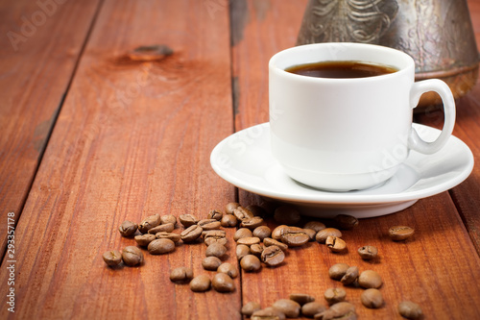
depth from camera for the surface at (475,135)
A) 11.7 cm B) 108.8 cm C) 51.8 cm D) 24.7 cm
C) 51.8 cm
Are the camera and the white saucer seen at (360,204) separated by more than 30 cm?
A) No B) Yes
B) Yes
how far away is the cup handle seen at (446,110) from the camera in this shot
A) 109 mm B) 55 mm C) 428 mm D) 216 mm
C) 428 mm
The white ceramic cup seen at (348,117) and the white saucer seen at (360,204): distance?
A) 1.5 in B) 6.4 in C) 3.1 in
A) 1.5 in
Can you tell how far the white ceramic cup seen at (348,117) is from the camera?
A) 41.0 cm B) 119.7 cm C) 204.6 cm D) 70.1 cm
A) 41.0 cm
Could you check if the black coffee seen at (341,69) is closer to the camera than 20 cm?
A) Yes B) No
B) No
